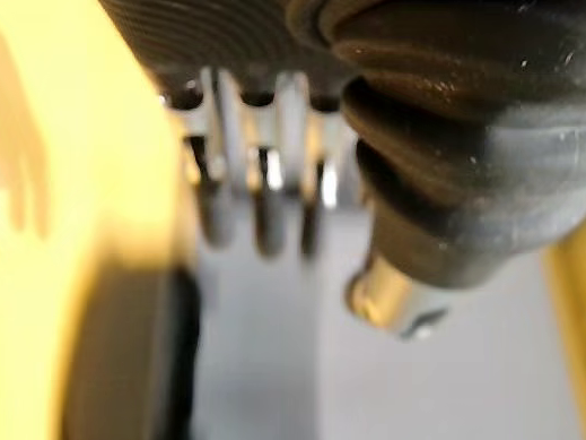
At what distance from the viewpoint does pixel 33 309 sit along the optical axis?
11.6 centimetres

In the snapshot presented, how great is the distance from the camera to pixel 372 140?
0.218ft

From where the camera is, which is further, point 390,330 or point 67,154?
point 67,154

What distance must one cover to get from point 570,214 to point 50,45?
0.537 ft

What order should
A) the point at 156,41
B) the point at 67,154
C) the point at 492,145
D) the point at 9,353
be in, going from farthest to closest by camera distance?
the point at 67,154
the point at 9,353
the point at 156,41
the point at 492,145

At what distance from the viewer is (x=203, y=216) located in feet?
0.424

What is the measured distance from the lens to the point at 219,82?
0.097 meters

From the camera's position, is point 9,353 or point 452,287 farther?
point 9,353

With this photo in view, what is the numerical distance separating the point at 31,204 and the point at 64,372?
0.072 meters

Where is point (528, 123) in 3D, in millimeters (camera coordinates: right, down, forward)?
(32, -13, 49)

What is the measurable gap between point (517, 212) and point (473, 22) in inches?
1.31

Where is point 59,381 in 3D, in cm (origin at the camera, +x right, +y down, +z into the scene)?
(-9.5, 6.6, 13.2)

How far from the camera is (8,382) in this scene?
0.338 feet

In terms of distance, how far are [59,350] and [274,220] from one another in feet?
0.336

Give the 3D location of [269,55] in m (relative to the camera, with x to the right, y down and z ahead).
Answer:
(-0.005, -0.037, 0.080)

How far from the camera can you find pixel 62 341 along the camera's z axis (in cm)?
13.5

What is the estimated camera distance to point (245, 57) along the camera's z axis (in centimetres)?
8.0

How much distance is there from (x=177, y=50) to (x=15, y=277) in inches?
3.59

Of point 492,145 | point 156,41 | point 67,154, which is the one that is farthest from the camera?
point 67,154

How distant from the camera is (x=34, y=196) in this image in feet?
0.388

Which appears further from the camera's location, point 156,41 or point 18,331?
point 18,331

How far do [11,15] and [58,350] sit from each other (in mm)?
117

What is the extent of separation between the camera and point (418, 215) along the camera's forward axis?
0.066 metres
